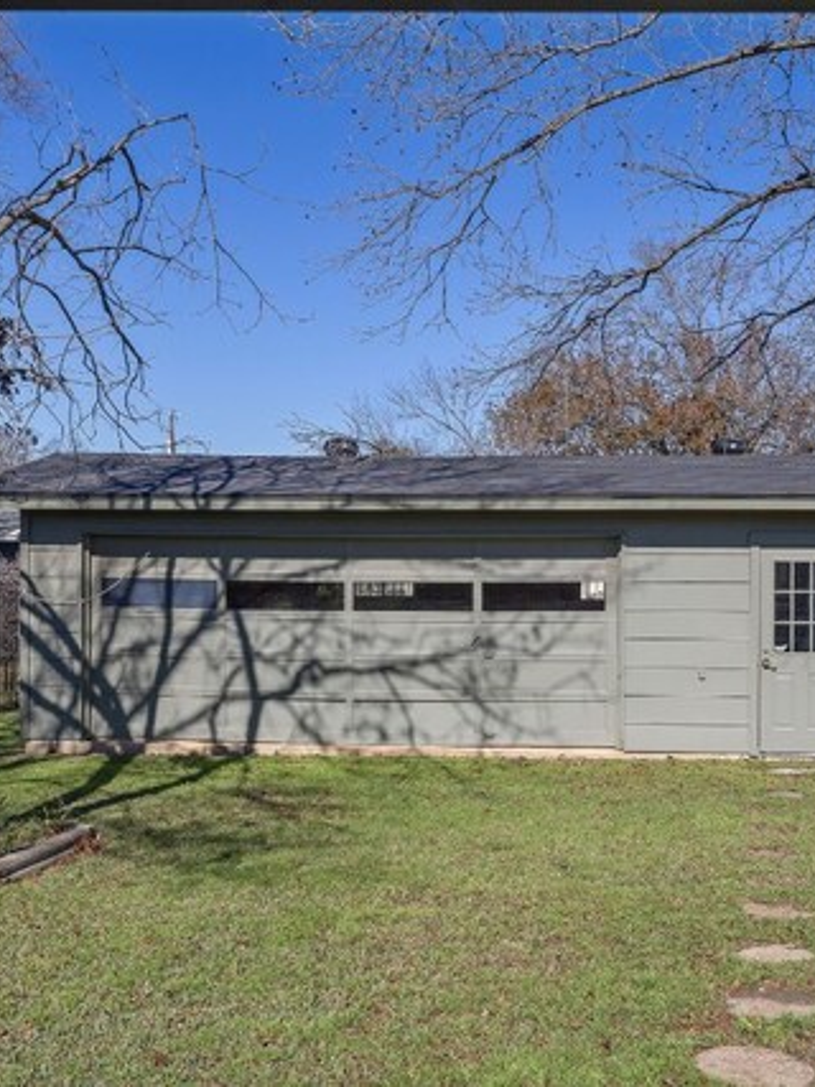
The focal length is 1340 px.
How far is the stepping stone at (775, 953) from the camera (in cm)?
617.6
